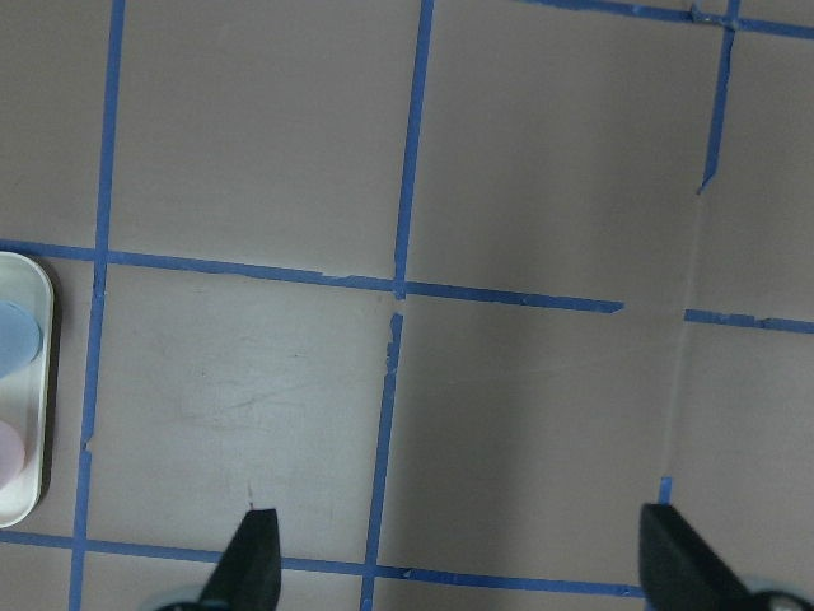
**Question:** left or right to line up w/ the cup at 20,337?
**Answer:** left

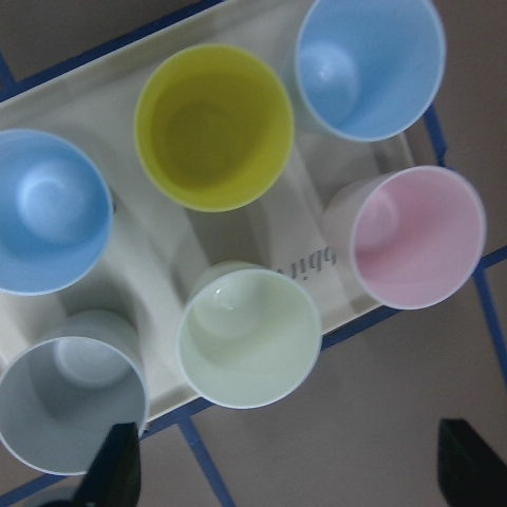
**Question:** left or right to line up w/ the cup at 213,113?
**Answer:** left

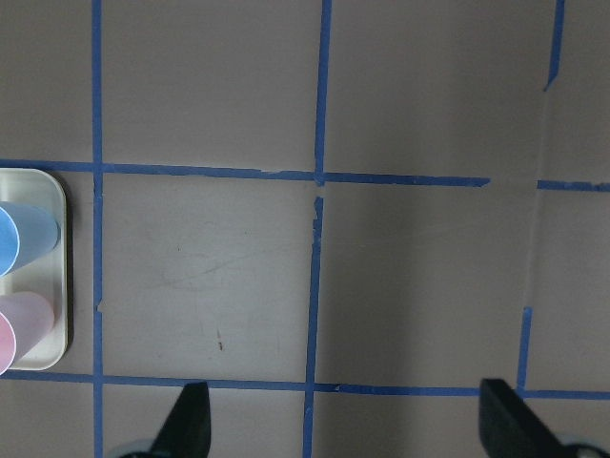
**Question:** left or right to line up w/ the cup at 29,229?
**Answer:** left

